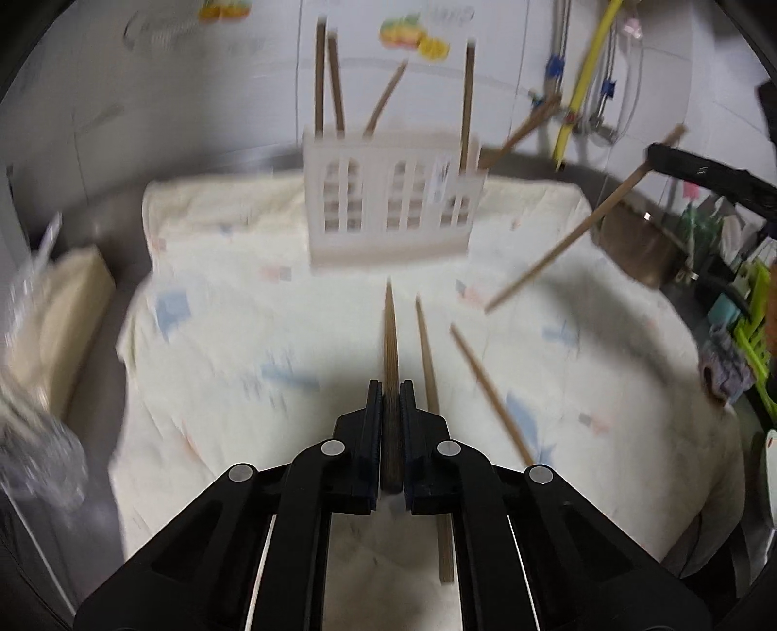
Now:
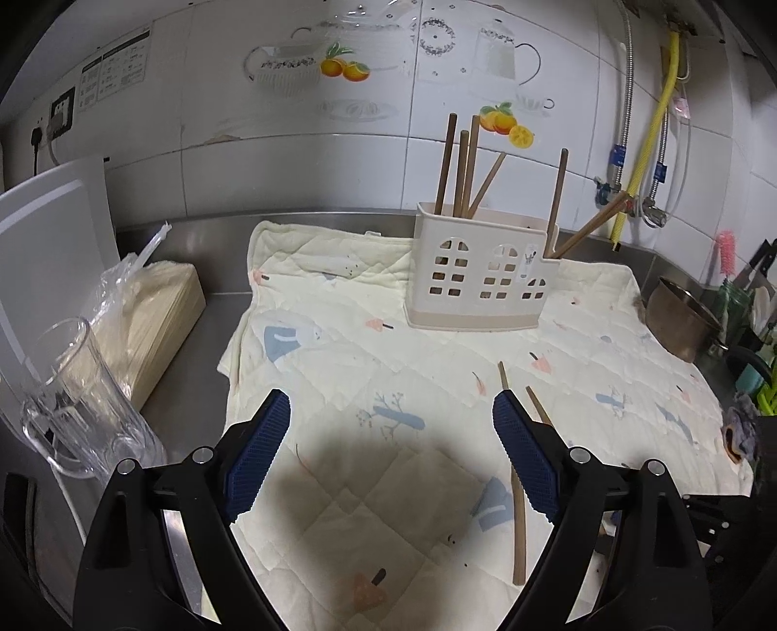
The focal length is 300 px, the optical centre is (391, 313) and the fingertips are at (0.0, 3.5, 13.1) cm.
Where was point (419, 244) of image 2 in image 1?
[305, 177]
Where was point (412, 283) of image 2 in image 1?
[308, 221]
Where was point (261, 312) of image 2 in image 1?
[156, 283]
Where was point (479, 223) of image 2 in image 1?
[370, 143]
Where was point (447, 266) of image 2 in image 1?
[340, 195]
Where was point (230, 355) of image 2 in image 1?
[126, 335]
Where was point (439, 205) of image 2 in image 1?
[319, 130]
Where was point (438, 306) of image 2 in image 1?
[339, 242]
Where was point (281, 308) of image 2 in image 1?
[176, 274]
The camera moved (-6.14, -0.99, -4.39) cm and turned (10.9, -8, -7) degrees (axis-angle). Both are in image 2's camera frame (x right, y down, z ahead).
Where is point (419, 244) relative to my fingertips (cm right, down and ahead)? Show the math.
Match in image 1: (305, 177)
Lens distortion: too large to triangulate
Depth by eye ≈ 32.0 cm
Right of the camera ≈ 3.1 cm
Down from the camera ≈ -7.5 cm
From the fingertips = (right, down, depth) - fingertips = (3.1, -7.5, 32.0) - (0.0, 3.5, 13.1) = (3.1, -11.0, 18.9) cm
Is that point where the fingertips would close? no
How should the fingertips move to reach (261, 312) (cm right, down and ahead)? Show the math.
Match in image 1: (156, 283)
Lens distortion: too large to triangulate
Depth by eye ≈ 33.6 cm
Right of the camera ≈ -15.5 cm
Down from the camera ≈ -0.1 cm
From the fingertips = (right, down, depth) - fingertips = (-15.5, -0.1, 33.6) - (0.0, 3.5, 13.1) = (-15.5, -3.6, 20.5) cm
Is that point where the fingertips would close? no
